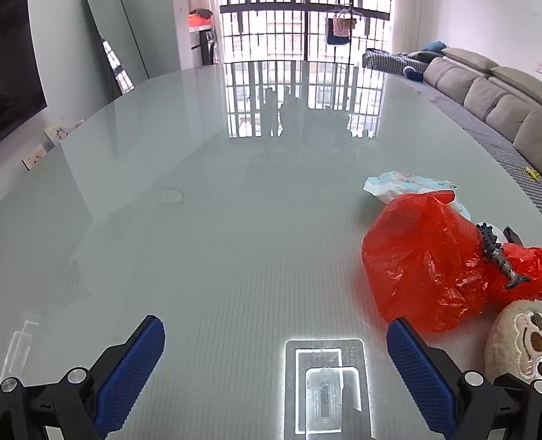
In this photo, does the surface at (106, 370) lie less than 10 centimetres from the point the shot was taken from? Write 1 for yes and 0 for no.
1
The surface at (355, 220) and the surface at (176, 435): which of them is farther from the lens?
surface at (355, 220)
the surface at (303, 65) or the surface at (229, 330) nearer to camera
surface at (229, 330)
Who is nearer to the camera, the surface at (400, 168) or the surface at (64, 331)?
surface at (64, 331)
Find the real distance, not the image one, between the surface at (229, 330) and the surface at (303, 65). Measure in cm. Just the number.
86.0
